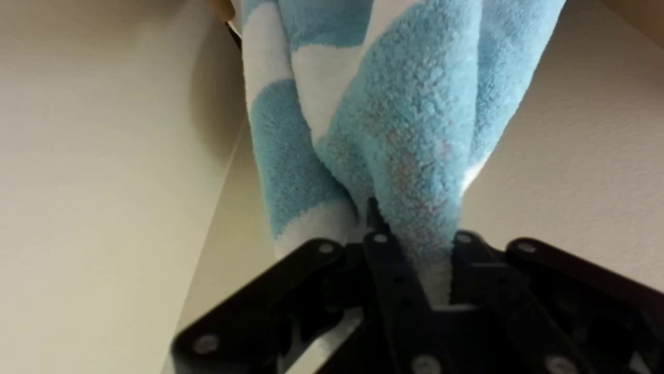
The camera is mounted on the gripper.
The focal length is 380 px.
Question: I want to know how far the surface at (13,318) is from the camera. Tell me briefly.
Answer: Close to 586 millimetres.

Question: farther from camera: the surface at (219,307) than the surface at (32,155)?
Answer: no

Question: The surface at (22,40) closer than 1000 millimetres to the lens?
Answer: yes

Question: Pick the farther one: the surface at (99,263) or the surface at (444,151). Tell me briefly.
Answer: Probably the surface at (99,263).

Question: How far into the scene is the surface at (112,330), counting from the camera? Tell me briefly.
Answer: About 739 millimetres.

